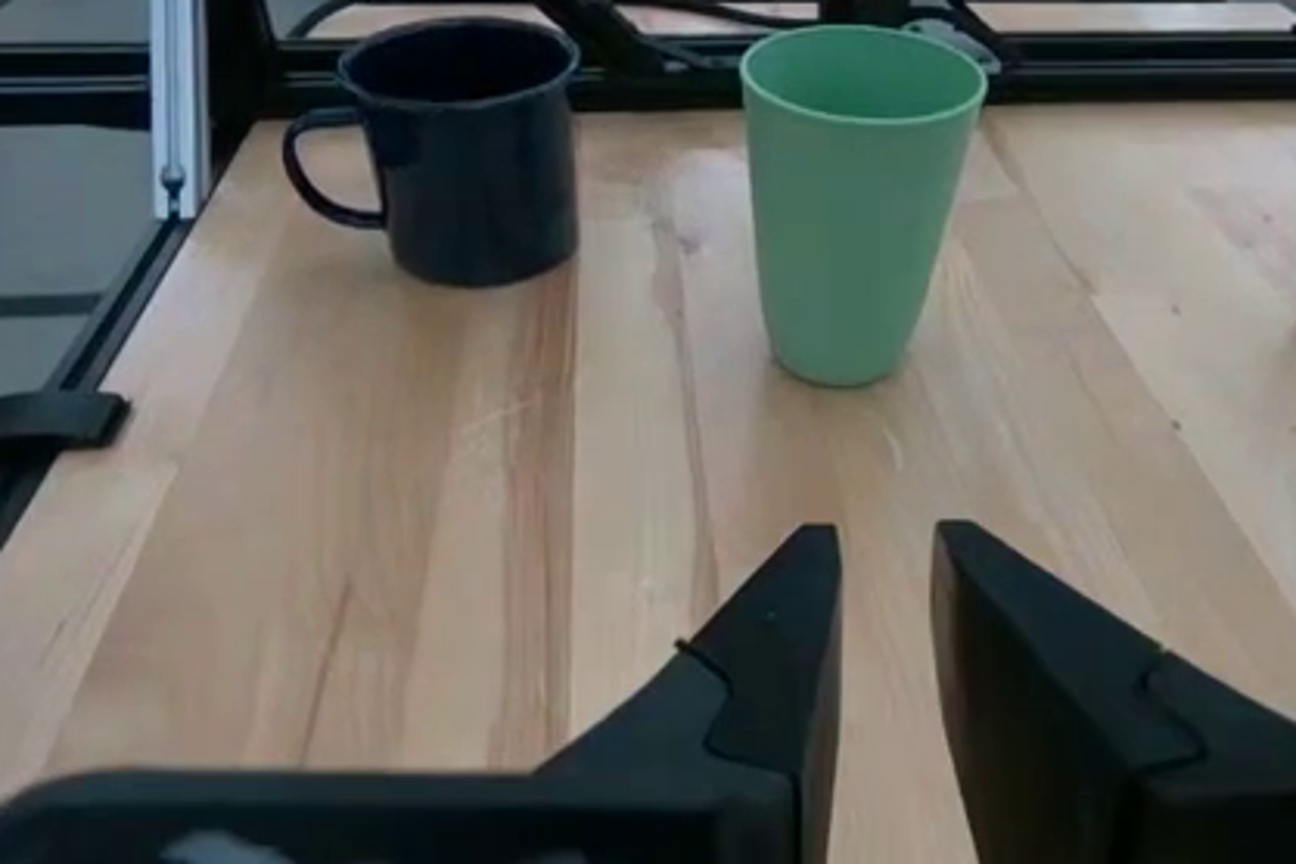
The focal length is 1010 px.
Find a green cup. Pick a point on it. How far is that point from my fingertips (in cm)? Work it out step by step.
Where the fingertips would meet: at (881, 559), depth ≈ 10.9 cm
Green cup: at (865, 94), depth ≈ 39.1 cm
Forward = object depth - fingertip depth = 39.1 - 10.9 = 28.2 cm
Right of the fingertips ≈ 2.1 cm
Down from the fingertips ≈ -13.3 cm
Distance = √(forward² + right² + down²) = √(28.2² + 2.1² + (-13.3)²) = 31.2 cm
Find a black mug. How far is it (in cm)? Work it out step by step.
Location: (452, 79)
Opposite edges: (430, 23), (430, 281)
Size in the image = 281 - 23 = 258 px
True size ≈ 11.8 cm
Distance = focal length × true size / size in the image = 1010 × 11.8 / 258 = 46.2 cm
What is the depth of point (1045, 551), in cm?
34.4
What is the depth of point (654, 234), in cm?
49.0
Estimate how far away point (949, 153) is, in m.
0.337
